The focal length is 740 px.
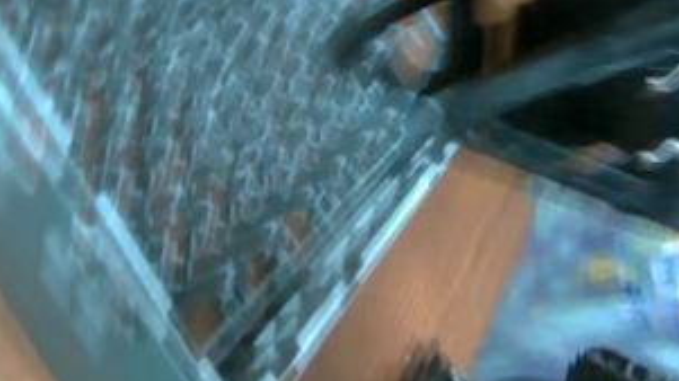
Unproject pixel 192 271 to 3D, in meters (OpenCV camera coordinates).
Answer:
(-0.100, 0.055, 0.494)

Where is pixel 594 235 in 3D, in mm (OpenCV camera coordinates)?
(322, 55, 1025)

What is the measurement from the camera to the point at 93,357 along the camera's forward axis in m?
0.390

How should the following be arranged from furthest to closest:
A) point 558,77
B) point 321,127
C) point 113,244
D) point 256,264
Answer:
point 321,127 → point 256,264 → point 113,244 → point 558,77

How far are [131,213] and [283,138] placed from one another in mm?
182

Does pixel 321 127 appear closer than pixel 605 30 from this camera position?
No

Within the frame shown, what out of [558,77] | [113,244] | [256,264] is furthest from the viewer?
[256,264]

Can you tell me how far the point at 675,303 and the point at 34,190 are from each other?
0.885 metres

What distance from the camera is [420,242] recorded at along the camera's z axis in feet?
2.548

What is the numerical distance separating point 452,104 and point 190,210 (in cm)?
33.6

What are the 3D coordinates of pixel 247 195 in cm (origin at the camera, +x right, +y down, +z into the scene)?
(-7.2, 0.3, 56.1)

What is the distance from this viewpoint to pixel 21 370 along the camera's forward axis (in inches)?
15.52

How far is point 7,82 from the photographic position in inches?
13.64

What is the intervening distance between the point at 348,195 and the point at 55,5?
0.300 m

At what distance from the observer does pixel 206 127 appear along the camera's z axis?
21.71 inches

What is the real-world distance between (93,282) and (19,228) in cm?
5.2

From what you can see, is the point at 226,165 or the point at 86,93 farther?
the point at 226,165

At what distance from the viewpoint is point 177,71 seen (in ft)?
1.793

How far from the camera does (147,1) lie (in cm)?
54.6

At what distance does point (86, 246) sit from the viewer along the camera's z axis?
361 mm

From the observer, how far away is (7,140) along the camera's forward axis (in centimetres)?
35.8

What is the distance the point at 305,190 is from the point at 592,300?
59.2 centimetres
